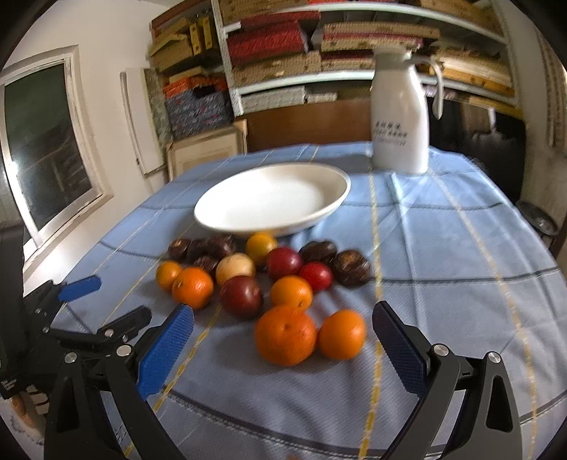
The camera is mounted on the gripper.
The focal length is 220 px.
How far would I have to move to get from pixel (155, 124) to pixel (429, 292) in a straight line?
1: 178.6 centimeters
2: 301.7 centimeters
3: 105.7 centimeters
1
farther from camera: pixel (238, 381) than pixel (235, 202)?
1: No
2: Yes
1
distance from pixel (323, 112) to pixel (238, 381)?
1: 126.6 centimeters
2: 68.0 centimeters
1
What is the direct line distance between pixel (235, 202) and pixel (387, 228)?
1: 26.9 centimeters
2: 16.4 centimeters
1
